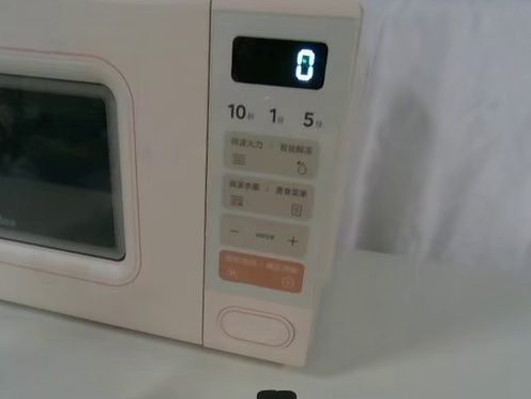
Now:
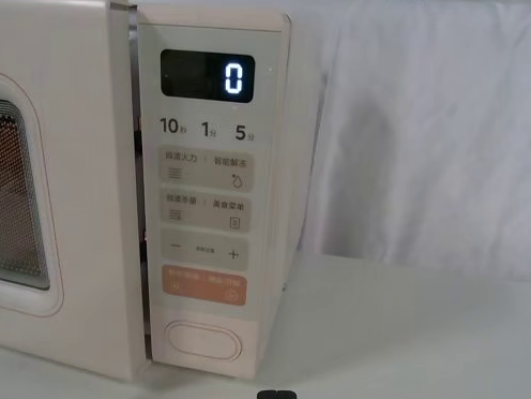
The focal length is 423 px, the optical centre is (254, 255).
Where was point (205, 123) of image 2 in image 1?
[273, 110]
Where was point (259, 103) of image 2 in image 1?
[330, 90]
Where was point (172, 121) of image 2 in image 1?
[240, 108]
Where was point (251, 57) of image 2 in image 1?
[324, 44]
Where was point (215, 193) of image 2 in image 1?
[279, 180]
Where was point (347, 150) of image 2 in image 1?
[384, 145]
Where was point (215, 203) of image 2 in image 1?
[278, 189]
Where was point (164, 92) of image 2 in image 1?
[234, 79]
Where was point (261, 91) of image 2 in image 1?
[332, 78]
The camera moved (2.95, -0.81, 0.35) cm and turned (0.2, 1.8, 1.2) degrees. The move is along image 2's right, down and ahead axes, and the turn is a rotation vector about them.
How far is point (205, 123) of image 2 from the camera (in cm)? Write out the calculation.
In image 1: (273, 110)
Lens distortion: small
With the camera's turn undone = (273, 110) rotated by (-0.2, -1.8, -1.2) degrees = (257, 112)
Disparity in x = 257 - 205 = 52 px
Pixels from centre = 257 - 254 = 3 px
Depth = (focal length * move right - pixels from centre * move ahead) / disparity = (423 * 2.95 - 3 * 0.35) / 52 = (1247.85 - 1.05) / 52 = 1246.8 / 52 = 24.0 cm
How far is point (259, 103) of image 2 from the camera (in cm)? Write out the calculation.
In image 1: (330, 90)
Lens distortion: small
With the camera's turn undone = (330, 90) rotated by (-0.2, -1.8, -1.2) degrees = (313, 91)
Disparity in x = 313 - 259 = 54 px
Pixels from centre = 313 - 254 = 59 px
Depth = (focal length * move right - pixels from centre * move ahead) / disparity = (423 * 2.95 - 59 * 0.35) / 54 = (1247.85 - 20.65) / 54 = 1227.2 / 54 = 22.7 cm
